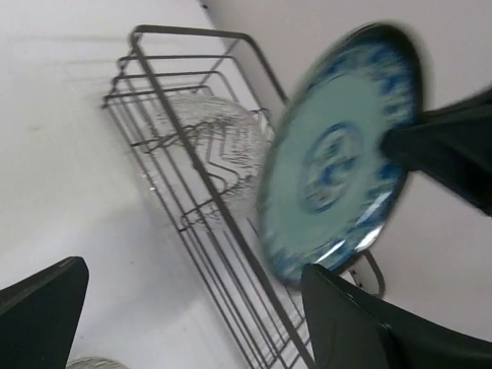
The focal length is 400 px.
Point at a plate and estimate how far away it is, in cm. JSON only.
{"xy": [328, 193], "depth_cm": 24.3}
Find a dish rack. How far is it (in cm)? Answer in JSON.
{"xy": [195, 165], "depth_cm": 37.6}
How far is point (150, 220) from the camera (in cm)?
44.8
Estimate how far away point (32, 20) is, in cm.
43.3
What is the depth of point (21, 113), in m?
0.382
